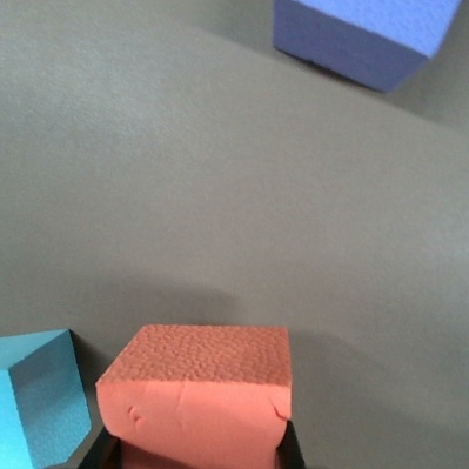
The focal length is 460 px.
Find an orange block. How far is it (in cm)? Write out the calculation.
Position in the image: (194, 397)
Opposite edges: (122, 443), (277, 443)
Size in the image = 277 − 122 = 155 px
Actual size ≈ 4.7 cm
Depth = focal length × actual size ÷ size in the image = 460 × 4.7 ÷ 155 = 13.9 cm
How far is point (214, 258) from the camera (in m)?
0.233
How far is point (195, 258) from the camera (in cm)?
23.4
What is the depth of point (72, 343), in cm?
24.8
